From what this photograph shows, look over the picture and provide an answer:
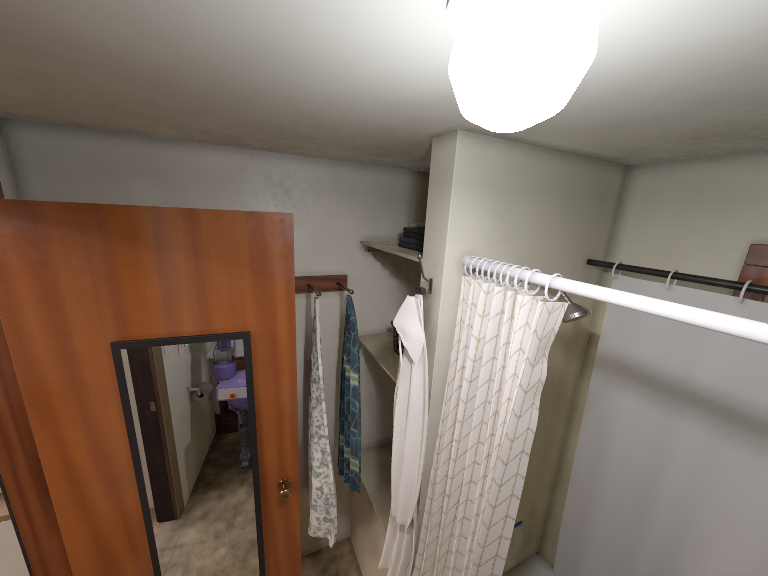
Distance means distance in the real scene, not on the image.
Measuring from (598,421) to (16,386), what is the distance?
1980 mm

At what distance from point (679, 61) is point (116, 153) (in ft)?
4.759

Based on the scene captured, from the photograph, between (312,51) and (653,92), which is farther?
(653,92)

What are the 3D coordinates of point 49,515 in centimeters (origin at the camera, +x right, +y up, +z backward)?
(-118.2, -80.4, -103.8)

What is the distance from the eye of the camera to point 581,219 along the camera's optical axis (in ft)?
3.395

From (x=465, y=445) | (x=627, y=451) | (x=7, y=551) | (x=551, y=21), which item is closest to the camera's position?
(x=551, y=21)

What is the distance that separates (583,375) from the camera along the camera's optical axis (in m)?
1.261

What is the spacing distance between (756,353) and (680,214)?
454 millimetres

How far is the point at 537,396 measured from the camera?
68.7 cm

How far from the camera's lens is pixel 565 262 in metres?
1.056

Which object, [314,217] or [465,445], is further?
[314,217]

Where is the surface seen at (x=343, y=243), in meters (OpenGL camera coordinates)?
(-0.195, 0.214, -1.413)

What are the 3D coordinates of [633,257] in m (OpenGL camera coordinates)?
(0.915, 0.112, -1.077)

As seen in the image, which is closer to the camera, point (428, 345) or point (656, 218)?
point (428, 345)

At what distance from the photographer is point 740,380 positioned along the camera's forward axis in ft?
2.562

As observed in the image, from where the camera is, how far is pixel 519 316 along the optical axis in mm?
667

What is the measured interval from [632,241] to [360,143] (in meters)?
1.040

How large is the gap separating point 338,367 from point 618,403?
3.925 ft

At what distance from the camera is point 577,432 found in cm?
129.9

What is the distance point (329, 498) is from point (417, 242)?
1207 millimetres

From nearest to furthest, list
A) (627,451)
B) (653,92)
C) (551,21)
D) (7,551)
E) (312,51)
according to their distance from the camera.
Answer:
1. (551,21)
2. (312,51)
3. (653,92)
4. (627,451)
5. (7,551)

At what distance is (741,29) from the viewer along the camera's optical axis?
1.075 feet

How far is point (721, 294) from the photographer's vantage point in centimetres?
80.4
